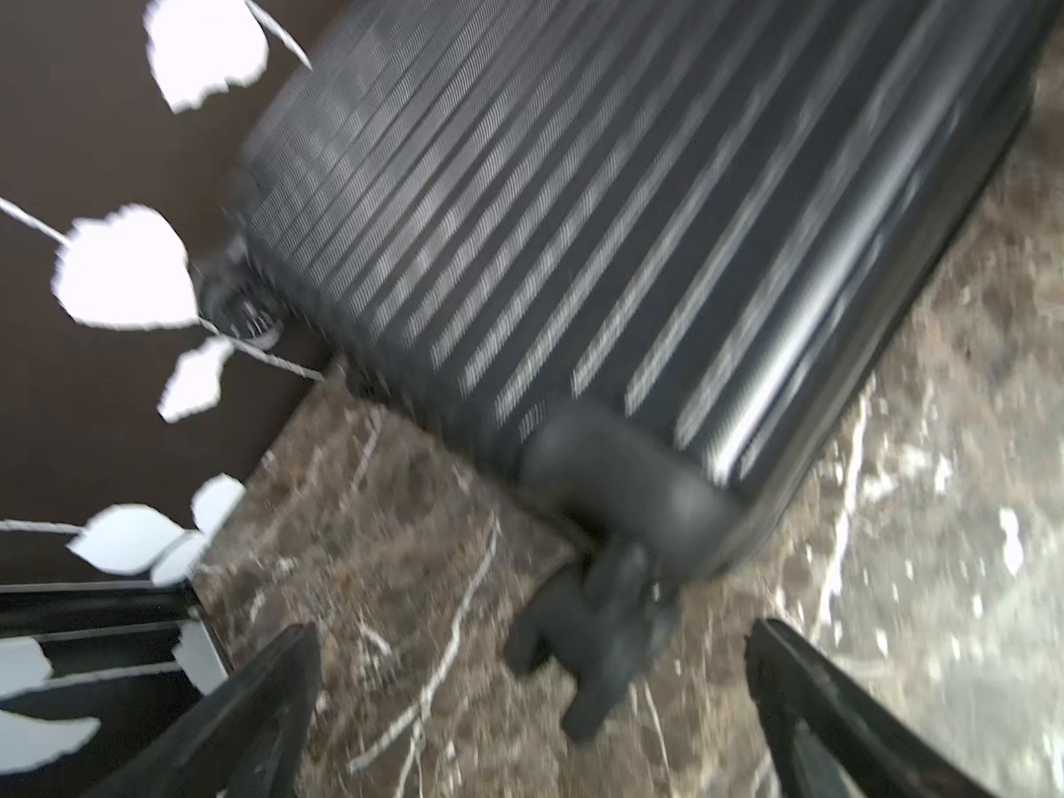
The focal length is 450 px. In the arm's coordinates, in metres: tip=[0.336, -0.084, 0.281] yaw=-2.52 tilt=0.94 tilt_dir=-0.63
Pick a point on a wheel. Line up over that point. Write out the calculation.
Wheel: at (599, 643)
Where the gripper would land: (609, 623)
Error right in the picture ~ -0.004 m
Error up in the picture ~ -0.006 m
Picture right, in the arm's axes = (cos(yaw), sin(yaw)) = (cos(-2.52), sin(-2.52)) = (-0.813, -0.582)
Picture up, in the arm's axes = (-sin(yaw), cos(yaw)) = (0.582, -0.813)
Move = error right * picture right + error up * picture up = -0.004 * (-0.813, -0.582) + (-0.006) * (0.582, -0.813) = (0.000, 0.007) m
Goal = tip + move = (0.336, -0.084) + (0.000, 0.007) = (0.336, -0.077) m
Distance to move = sqrt(0.000**2 + 0.007**2) = 0.007 m
Lined up already (within 0.02 m)? 0.007 < 0.02, so yes
